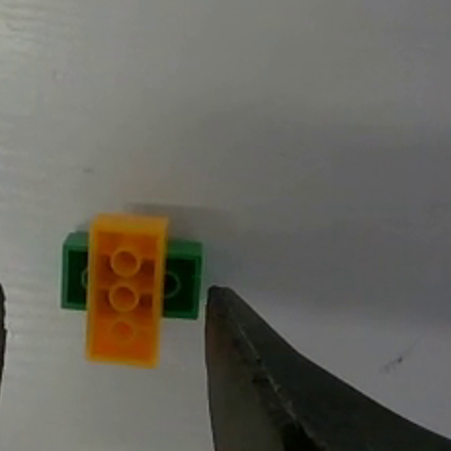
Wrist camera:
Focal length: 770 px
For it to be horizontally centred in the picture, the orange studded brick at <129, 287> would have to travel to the right.
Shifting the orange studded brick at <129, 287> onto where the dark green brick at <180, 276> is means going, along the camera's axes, 0.012 m right, 0.002 m up and 0.007 m forward.
